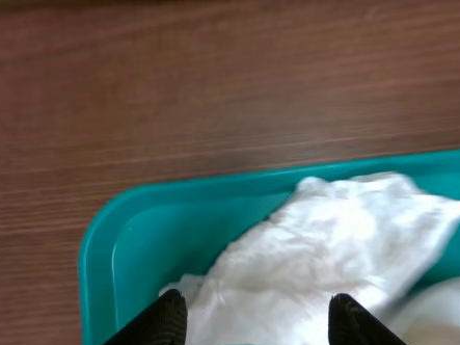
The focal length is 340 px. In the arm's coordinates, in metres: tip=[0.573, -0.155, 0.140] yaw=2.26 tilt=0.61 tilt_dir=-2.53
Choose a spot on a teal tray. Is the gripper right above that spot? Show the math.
Teal tray: pixel (162, 229)
Spot straight below the gripper: (247, 274)
Error right in the image ≈ -0.057 m
Error up in the image ≈ 0.026 m
Image right, in the arm's axes = (cos(yaw), sin(yaw)) = (cos(2.26), sin(2.26)) = (-0.636, 0.772)
Image up, in the arm's axes = (-sin(yaw), cos(yaw)) = (-0.772, -0.636)
Move = error right · image right + error up · image up = -0.057 · (-0.636, 0.772) + 0.026 · (-0.772, -0.636) = (0.016, -0.061) m
New position = tip + move = (0.573, -0.155) + (0.016, -0.061) = (0.589, -0.216) m
Distance to move = √(0.016² + (-0.061)²) = 0.063 m
Lined up (within 0.02 m)? 0.063 ≥ 0.02, so no
